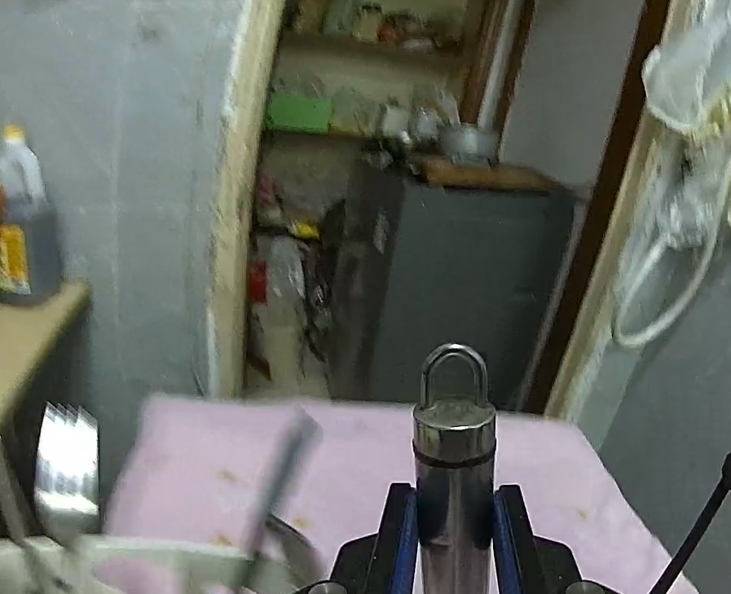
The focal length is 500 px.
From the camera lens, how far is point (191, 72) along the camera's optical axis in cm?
63.4

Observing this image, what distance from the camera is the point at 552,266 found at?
130.5 centimetres

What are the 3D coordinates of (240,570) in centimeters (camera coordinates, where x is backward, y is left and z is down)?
(-20.7, 6.4, 12.5)

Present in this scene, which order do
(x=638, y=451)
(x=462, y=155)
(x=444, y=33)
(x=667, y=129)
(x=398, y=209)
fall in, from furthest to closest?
(x=444, y=33) > (x=462, y=155) > (x=398, y=209) > (x=638, y=451) > (x=667, y=129)

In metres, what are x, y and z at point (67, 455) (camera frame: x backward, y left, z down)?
(-0.205, 0.149, 0.069)

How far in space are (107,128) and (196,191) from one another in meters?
0.175

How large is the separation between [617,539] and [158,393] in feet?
2.440

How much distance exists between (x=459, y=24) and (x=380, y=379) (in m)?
1.530

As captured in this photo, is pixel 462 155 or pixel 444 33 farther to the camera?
pixel 444 33

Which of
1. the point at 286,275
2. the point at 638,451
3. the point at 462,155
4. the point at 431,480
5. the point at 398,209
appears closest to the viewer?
the point at 431,480

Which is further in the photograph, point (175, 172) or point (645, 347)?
point (645, 347)

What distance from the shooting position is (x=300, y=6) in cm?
169.4

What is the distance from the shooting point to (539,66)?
1558mm

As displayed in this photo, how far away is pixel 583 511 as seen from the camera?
417 millimetres

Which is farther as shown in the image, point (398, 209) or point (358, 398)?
point (358, 398)

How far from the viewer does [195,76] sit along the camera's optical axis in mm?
638

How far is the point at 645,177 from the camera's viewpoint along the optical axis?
2.672 feet

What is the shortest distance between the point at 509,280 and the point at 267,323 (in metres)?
0.864

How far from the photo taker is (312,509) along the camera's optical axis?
0.381 meters

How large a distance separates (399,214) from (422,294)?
0.696 feet

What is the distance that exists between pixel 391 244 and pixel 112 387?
0.698 meters

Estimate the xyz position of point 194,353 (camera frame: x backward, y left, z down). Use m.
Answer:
(-0.810, 0.291, 0.086)

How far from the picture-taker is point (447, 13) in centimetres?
186.7
